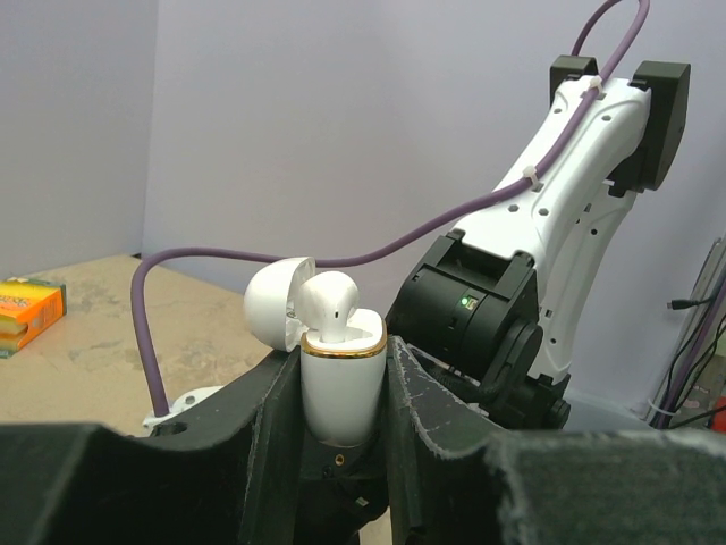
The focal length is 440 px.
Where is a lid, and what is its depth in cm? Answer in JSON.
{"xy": [270, 292], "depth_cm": 10.8}
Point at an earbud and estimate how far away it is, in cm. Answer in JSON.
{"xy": [326, 301], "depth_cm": 11.1}
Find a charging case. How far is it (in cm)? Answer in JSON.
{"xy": [342, 374], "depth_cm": 10.6}
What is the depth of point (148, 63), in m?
0.829
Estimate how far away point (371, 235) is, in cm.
79.8
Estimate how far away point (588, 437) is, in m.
0.034
